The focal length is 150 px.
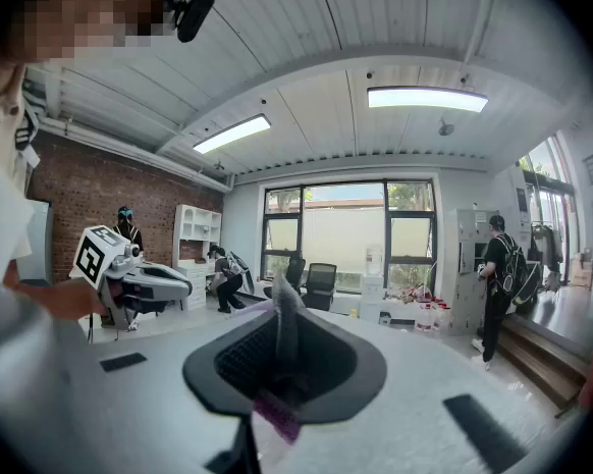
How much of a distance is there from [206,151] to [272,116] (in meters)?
1.094

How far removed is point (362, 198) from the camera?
118.11 inches

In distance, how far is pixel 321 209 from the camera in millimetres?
3288

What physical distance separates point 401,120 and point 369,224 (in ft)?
6.235

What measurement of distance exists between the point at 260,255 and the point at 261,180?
1.805m

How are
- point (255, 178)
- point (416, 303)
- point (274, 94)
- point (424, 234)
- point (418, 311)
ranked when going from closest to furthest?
1. point (274, 94)
2. point (418, 311)
3. point (416, 303)
4. point (424, 234)
5. point (255, 178)

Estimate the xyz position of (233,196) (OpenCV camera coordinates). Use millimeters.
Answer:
(-1659, -1087, 3786)

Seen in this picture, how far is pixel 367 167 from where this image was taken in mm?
2628

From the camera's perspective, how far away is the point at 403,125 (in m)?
1.623

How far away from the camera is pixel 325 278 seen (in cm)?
254.9

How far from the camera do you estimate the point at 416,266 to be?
8.194 feet

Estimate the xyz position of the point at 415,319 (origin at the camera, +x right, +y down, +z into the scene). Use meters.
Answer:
(2.074, 1.430, 2.121)

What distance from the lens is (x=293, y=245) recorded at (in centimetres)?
344.5

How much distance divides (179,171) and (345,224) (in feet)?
11.596

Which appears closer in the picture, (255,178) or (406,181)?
(406,181)

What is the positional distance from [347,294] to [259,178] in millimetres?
3162

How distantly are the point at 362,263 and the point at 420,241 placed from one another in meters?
1.229

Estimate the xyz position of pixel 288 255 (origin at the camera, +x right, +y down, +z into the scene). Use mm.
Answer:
(-172, 418, 3449)

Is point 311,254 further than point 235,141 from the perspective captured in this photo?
Yes

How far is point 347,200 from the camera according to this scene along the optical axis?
3100mm

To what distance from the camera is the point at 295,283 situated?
2662mm

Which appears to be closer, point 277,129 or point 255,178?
point 277,129

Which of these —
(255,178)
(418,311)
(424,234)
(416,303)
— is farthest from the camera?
(255,178)
